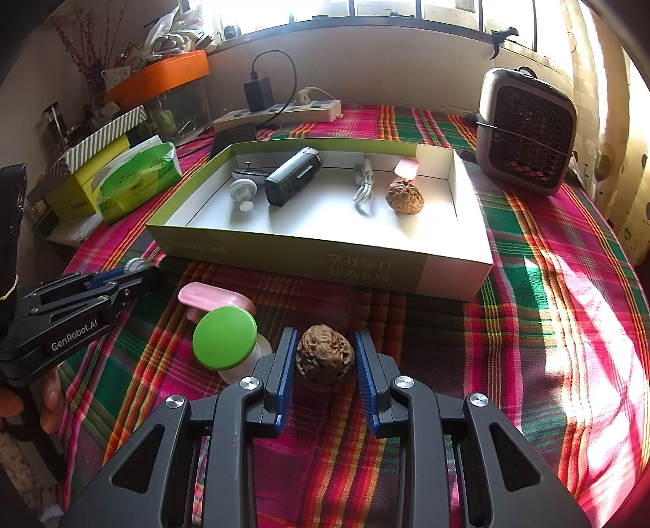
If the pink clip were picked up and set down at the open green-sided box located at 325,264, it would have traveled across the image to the right.
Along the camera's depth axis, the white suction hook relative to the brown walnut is farther.
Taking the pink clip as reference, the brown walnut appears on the right side in the photo.
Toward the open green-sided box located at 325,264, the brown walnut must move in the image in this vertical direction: up.
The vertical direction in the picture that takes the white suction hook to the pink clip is down.
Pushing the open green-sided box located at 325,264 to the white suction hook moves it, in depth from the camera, farther
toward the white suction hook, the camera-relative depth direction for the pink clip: farther
